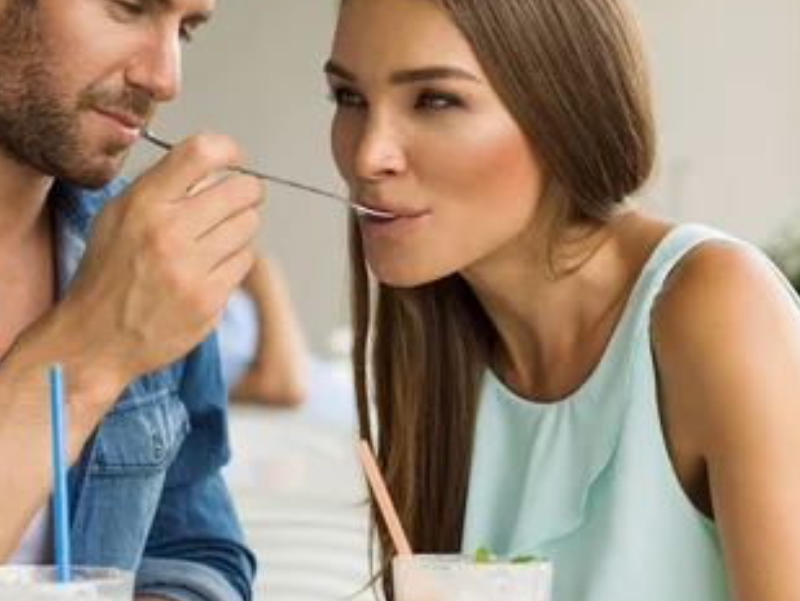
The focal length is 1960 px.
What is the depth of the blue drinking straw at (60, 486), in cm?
121.2
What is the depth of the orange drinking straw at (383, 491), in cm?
145.6
